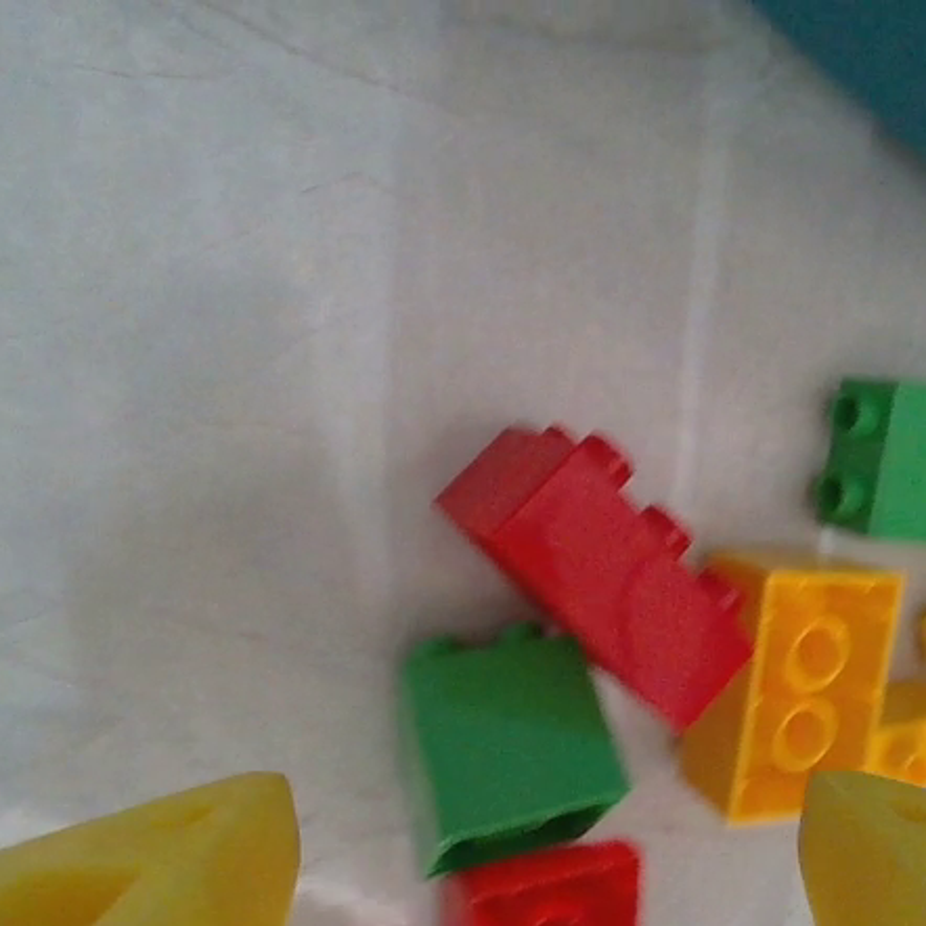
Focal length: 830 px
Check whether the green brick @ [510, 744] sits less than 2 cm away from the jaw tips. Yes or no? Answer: no
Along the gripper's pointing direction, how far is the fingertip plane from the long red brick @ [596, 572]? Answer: ~3.7 cm
